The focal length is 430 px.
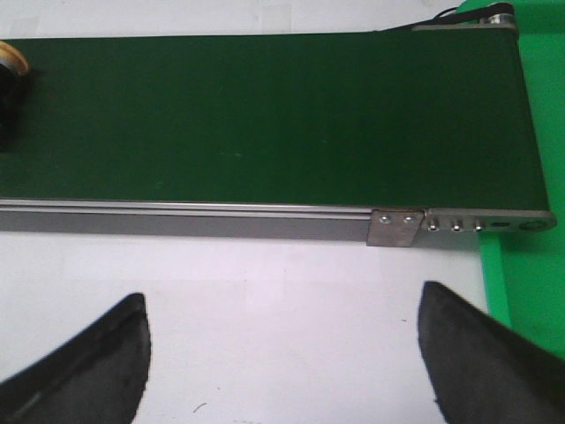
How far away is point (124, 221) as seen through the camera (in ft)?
1.241

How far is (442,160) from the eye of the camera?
0.970 feet

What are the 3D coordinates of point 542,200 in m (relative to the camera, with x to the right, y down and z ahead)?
(0.166, -0.001, 0.278)

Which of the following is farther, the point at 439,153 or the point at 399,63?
the point at 399,63

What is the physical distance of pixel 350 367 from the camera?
0.317 meters

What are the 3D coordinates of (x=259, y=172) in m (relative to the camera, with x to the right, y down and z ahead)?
(-0.014, -0.020, 0.305)

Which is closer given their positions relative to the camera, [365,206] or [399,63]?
[365,206]

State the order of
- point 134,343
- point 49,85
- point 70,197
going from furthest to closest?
point 49,85
point 70,197
point 134,343

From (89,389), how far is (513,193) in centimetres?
27.6

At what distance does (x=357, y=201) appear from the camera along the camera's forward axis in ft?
0.952

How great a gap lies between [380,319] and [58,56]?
335 millimetres

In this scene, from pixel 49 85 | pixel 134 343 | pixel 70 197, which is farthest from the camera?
pixel 49 85

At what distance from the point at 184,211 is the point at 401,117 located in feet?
0.555

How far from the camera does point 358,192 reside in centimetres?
29.2

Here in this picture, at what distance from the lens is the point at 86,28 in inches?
18.66

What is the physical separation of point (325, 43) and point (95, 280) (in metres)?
0.266

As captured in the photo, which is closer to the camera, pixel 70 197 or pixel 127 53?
pixel 70 197

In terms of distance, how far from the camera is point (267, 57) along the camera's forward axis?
0.344 meters

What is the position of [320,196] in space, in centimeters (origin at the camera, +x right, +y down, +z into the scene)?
(2.8, -0.4, 29.4)

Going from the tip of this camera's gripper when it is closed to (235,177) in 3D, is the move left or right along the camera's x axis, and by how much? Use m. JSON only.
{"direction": "left", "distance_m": 0.034}

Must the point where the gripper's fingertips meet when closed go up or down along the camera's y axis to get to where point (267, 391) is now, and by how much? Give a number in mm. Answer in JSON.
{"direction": "down", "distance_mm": 105}

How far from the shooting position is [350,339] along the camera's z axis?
0.324m

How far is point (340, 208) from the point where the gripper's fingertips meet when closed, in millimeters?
182

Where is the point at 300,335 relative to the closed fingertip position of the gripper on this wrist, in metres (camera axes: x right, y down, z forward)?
(0.013, 0.069, 0.212)

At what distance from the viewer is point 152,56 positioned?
1.163ft

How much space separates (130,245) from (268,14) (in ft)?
0.899

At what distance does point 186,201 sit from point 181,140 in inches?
1.99
